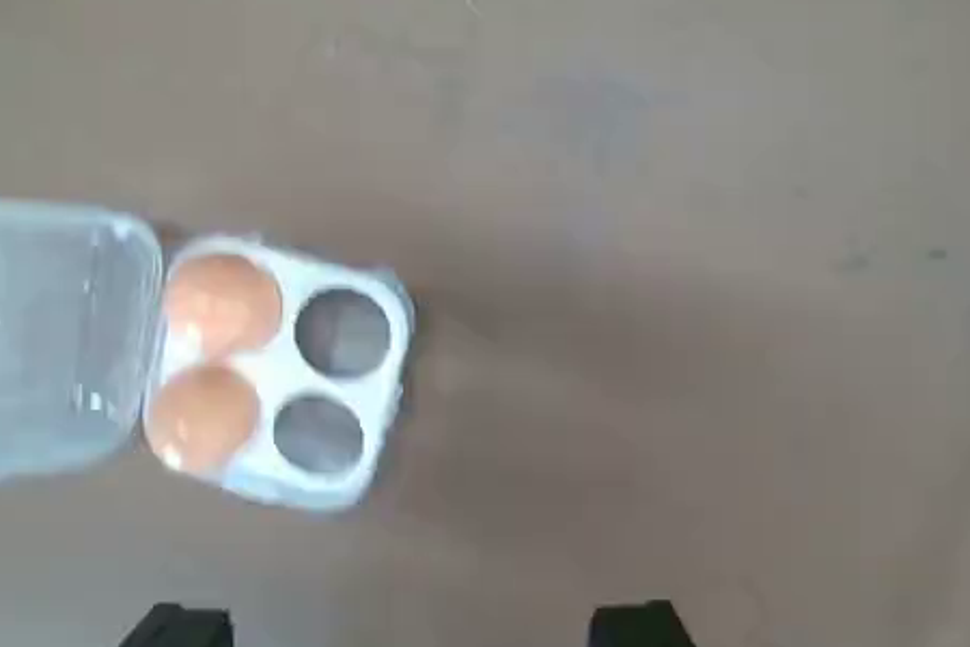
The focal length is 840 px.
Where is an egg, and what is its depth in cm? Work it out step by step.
Pixel: (201, 415)
Edge pixels: (160, 458), (242, 375)
Span in the image = √((242 - 160)² + (458 - 375)²) = 117 px
Actual span ≈ 4.6 cm
Depth = focal length × actual span / span in the image = 840 × 4.6 / 117 = 33.0 cm
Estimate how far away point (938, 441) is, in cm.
36.5
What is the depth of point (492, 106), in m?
0.348
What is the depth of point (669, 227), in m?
0.353
